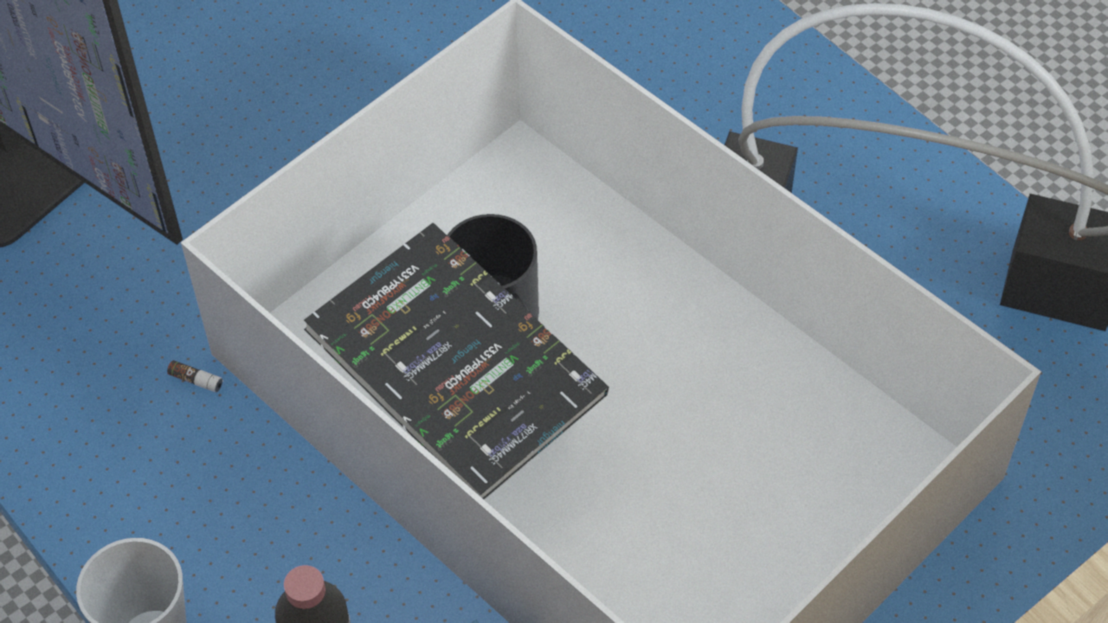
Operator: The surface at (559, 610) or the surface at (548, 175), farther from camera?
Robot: The surface at (548, 175).
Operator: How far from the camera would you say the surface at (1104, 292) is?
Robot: 1.75 metres.
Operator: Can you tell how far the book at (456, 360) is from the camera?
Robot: 1.65 metres.
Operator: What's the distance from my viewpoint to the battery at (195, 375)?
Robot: 1.77 metres.
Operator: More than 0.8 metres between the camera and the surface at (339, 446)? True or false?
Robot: True.
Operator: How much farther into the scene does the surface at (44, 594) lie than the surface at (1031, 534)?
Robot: 1.03 metres.
